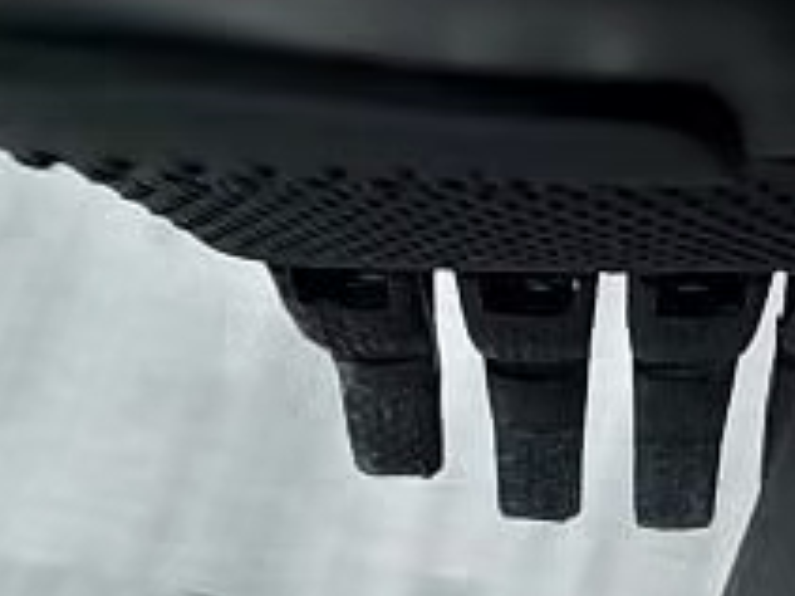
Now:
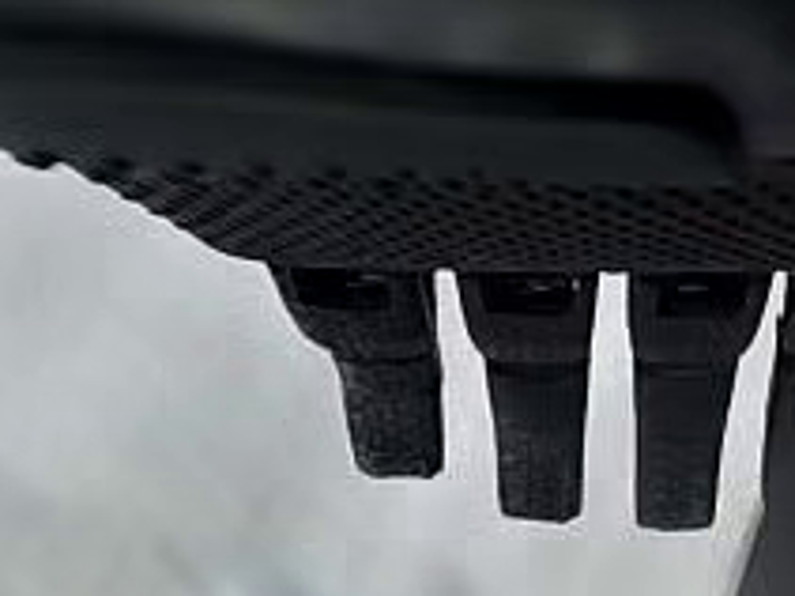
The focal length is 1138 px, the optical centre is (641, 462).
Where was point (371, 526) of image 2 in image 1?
[342, 539]
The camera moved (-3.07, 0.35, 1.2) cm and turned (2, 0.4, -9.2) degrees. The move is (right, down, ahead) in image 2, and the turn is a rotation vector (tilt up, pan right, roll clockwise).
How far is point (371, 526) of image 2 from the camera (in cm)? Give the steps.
Match in image 1: (342, 539)
Lens distortion: small
With the camera's turn undone = (342, 539) rotated by (-2, -0.4, 9.2) degrees = (321, 529)
Parallax in x = 321 - 371 = -50 px
Pixels from centre = 321 - 641 = -320 px
Depth = (focal length · move right - pixels from centre · move ahead) / parallax = (1138 · (-3.07) - (-320) · 1.2) / (-50) = (-3493.66 - (-384)) / (-50) = -3109.66 / (-50) = 62.2 cm
